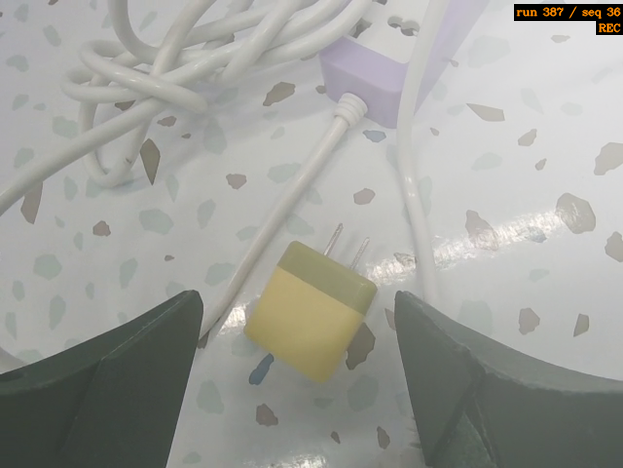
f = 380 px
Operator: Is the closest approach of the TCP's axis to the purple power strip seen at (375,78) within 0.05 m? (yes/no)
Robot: no
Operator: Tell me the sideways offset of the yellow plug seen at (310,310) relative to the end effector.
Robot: Around 0.005 m right.
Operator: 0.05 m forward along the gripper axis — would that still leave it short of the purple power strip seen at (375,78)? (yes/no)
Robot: yes
